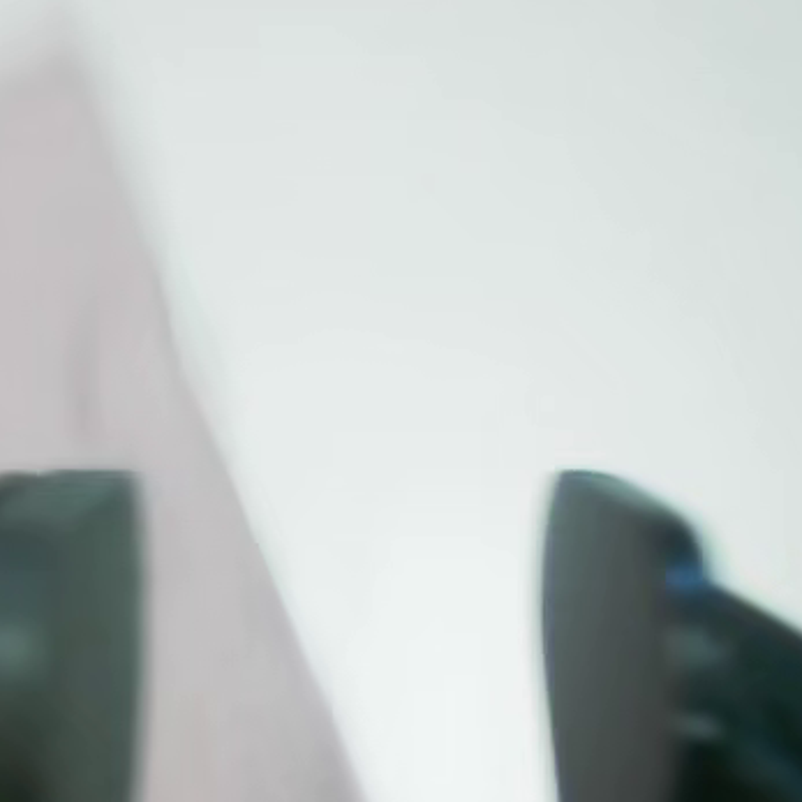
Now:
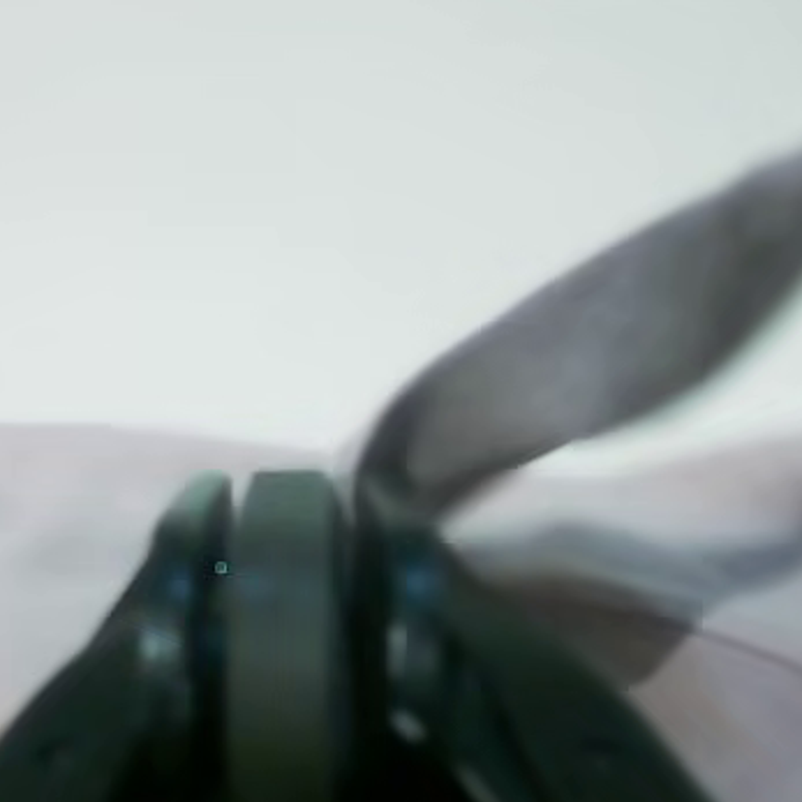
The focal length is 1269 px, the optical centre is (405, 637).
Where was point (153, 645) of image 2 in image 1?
on the gripper
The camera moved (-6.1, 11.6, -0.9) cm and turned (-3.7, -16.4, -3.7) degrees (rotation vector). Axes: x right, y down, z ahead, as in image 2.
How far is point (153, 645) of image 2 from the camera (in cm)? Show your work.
In image 1: it moves with the camera, so can't triangulate
Depth by eye ≈ 9.1 cm
